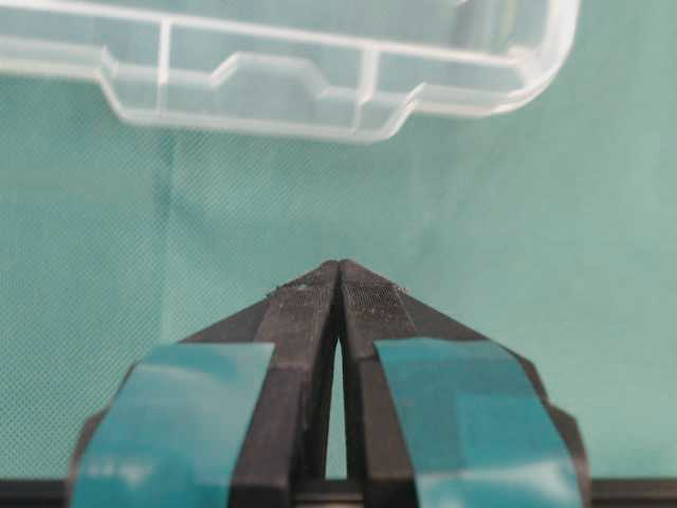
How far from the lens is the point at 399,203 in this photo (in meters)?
0.234

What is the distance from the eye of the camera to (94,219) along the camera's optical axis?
20.9cm

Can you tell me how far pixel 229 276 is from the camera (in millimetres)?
223

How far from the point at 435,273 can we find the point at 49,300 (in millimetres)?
130

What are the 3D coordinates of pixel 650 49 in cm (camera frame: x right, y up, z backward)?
(12.0, 7.4, -24.7)

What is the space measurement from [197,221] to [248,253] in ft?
0.064

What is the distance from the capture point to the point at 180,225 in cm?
21.6

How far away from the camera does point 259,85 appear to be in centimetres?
21.3

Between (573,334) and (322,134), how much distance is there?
12.7 centimetres

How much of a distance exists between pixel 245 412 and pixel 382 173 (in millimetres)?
165

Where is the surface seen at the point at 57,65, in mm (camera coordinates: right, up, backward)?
(-79, 54, -198)

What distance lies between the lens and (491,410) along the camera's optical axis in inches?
2.88

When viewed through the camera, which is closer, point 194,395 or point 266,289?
point 194,395

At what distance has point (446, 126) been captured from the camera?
0.233 metres

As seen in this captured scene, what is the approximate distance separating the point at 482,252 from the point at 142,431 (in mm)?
193

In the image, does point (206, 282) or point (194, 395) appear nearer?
point (194, 395)

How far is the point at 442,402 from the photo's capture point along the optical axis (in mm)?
75

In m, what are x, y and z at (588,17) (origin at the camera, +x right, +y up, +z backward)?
(0.093, 0.083, -0.239)

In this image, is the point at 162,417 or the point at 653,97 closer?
the point at 162,417

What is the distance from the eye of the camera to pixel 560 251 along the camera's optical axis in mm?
253

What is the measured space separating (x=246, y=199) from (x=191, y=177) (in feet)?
0.062
